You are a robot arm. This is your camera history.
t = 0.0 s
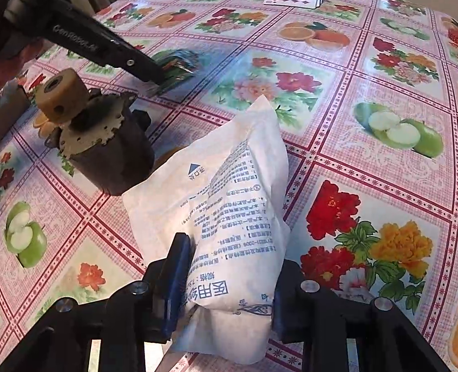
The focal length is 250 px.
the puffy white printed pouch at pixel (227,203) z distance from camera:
103 millimetres
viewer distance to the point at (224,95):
216 millimetres
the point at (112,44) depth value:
131 millimetres
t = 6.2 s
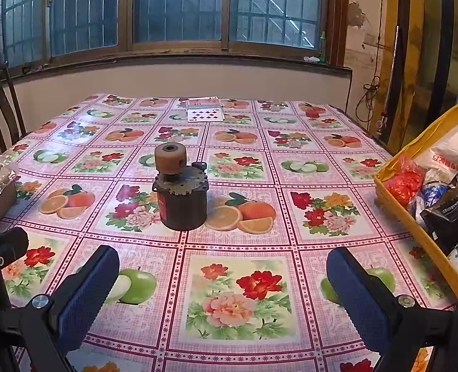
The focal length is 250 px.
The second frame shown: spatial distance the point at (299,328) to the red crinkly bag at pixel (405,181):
215 millimetres
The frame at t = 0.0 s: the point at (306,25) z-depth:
275 millimetres
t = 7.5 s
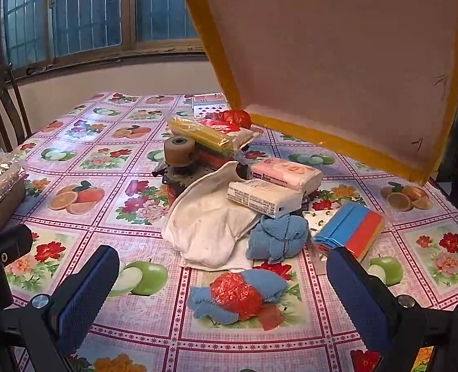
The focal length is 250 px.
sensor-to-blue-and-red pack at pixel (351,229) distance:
216 millimetres
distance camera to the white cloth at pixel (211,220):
233 millimetres
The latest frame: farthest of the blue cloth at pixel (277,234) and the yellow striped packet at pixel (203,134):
the yellow striped packet
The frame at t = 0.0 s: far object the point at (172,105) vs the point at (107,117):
the point at (172,105)
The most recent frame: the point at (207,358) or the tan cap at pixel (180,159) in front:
the point at (207,358)
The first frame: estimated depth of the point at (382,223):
137 millimetres
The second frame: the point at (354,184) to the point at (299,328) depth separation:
192 millimetres
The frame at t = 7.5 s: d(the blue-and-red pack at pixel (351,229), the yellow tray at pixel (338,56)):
171 millimetres
